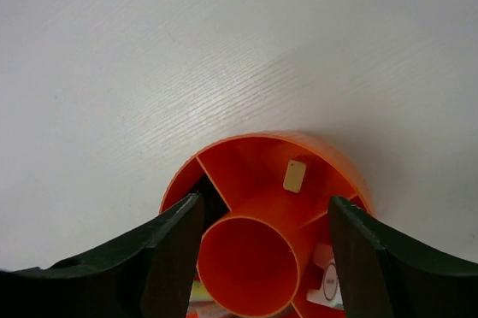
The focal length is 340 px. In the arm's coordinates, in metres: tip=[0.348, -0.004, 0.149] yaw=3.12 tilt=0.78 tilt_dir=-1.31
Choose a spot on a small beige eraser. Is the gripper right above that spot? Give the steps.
Small beige eraser: at (295, 173)
Where the gripper would land: (302, 169)
Offset right in the picture ≈ -0.006 m
Offset up in the picture ≈ -0.003 m
Picture right, in the arm's axes = (cos(yaw), sin(yaw)) = (cos(3.12), sin(3.12)) = (-1.000, 0.022)
Picture up, in the arm's axes = (-sin(yaw), cos(yaw)) = (-0.022, -1.000)
Move = offset right × picture right + offset up × picture up = -0.006 × (-1.000, 0.022) + (-0.003) × (-0.022, -1.000) = (0.006, 0.003) m
New position = tip + move = (0.348, -0.004) + (0.006, 0.003) = (0.354, -0.001) m
Length of the move = √(0.006² + 0.003²) = 0.007 m
Lined up (within 0.02 m)? 0.007 < 0.02, so yes
